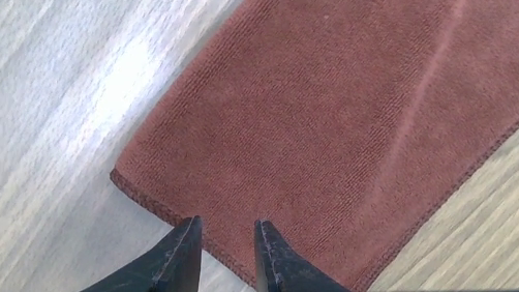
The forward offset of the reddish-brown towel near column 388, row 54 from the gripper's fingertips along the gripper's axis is 8.6 cm.
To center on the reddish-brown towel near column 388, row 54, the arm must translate right.
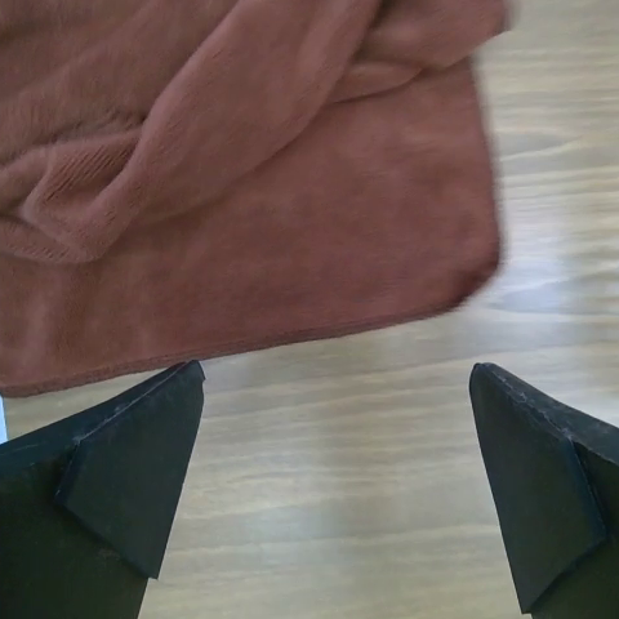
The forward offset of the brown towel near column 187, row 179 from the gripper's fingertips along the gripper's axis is 7.1 cm.
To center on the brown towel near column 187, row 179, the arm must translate left.
